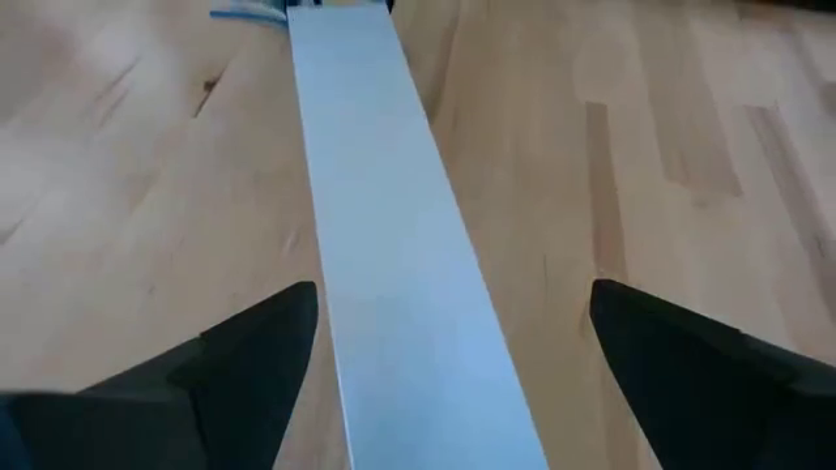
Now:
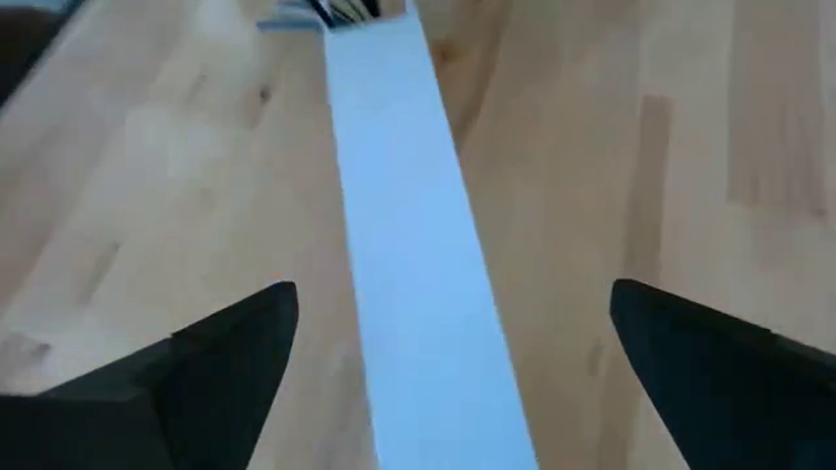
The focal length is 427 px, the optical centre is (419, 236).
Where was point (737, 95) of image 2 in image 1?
[655, 104]
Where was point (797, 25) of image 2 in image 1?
[685, 58]
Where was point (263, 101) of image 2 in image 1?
[207, 91]
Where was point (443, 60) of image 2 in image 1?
hidden
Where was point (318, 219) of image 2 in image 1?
[279, 202]
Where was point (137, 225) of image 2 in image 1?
[43, 211]
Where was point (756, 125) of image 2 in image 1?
[674, 126]
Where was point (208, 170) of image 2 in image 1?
[142, 154]
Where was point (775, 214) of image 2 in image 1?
[704, 193]
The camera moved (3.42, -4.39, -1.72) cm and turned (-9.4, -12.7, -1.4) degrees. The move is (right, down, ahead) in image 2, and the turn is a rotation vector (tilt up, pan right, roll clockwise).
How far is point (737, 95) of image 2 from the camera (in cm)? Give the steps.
In image 1: (655, 104)
Lens distortion: small
With the camera's turn undone = (655, 104) rotated by (9.4, 12.7, 1.4) degrees = (830, -2)
Disparity in y = -2 - 95 = -97 px
Pixels from centre = -2 - 236 = -238 px
Depth = (focal length * move down - pixels from centre * move ahead) / disparity = (427 * (-4.39) - (-238) * (-1.72)) / (-97) = (-1874.53 - 409.36) / (-97) = -2283.89 / (-97) = 23.5 cm
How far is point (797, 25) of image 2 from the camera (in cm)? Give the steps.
In image 1: (685, 58)
Lens distortion: small
With the camera's turn undone = (685, 58) rotated by (9.4, 12.7, 1.4) degrees = (887, -70)
Disparity in y = -70 - 25 = -95 px
Pixels from centre = -70 - 236 = -306 px
Depth = (focal length * move down - pixels from centre * move ahead) / disparity = (427 * (-4.39) - (-306) * (-1.72)) / (-95) = (-1874.53 - 526.32) / (-95) = -2400.85 / (-95) = 25.3 cm
